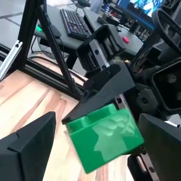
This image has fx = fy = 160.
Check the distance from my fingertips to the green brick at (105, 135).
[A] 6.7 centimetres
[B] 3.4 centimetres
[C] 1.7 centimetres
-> B
